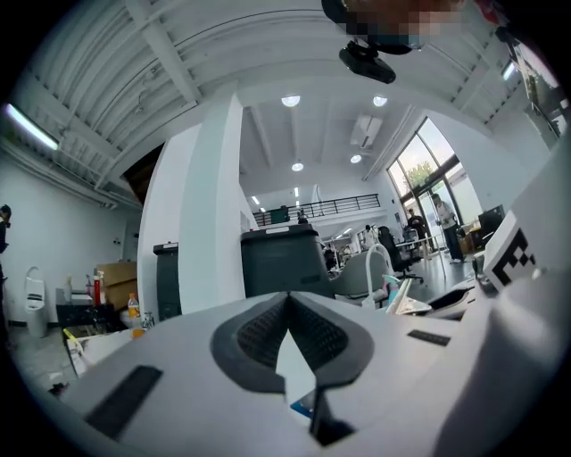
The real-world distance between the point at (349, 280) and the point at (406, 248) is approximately 2.14 m.
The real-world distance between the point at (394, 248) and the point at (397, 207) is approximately 4.95 m.
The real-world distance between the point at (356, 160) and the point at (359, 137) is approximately 1.16 m.
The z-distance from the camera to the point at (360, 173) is 6.30 m.
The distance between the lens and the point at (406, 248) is 1.98 m.
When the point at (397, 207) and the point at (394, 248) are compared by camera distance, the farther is the point at (397, 207).
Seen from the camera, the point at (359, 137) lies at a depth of 4.39 m.
